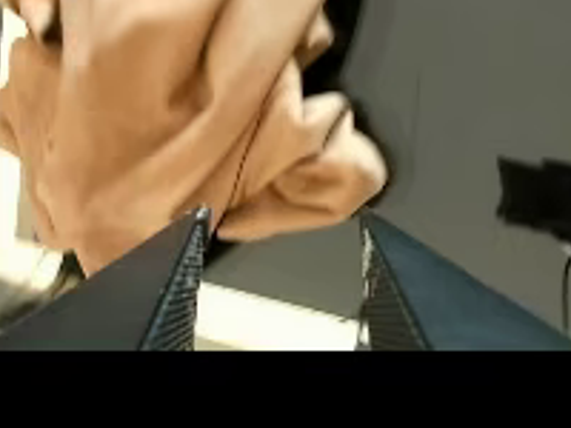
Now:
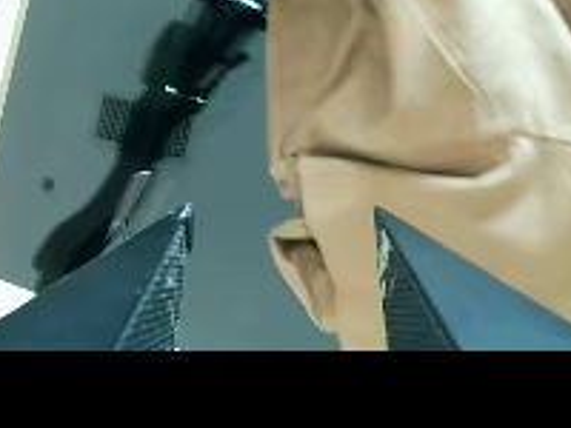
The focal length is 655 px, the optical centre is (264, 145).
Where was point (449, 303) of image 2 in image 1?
on the gripper
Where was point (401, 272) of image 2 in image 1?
on the gripper
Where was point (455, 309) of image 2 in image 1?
on the gripper
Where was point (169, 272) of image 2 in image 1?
on the gripper
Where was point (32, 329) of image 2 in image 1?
on the gripper
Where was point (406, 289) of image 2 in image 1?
on the gripper
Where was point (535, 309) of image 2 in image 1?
on the gripper
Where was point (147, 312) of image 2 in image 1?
on the gripper
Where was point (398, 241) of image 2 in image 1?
on the gripper
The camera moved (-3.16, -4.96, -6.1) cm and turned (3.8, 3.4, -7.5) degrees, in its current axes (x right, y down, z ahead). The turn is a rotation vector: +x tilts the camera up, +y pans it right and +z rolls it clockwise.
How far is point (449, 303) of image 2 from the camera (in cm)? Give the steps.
Match in image 1: it moves with the camera, so can't triangulate
Depth by eye ~ 11.5 cm
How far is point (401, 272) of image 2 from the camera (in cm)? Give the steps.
Match in image 1: it moves with the camera, so can't triangulate
Depth by eye ~ 13.9 cm
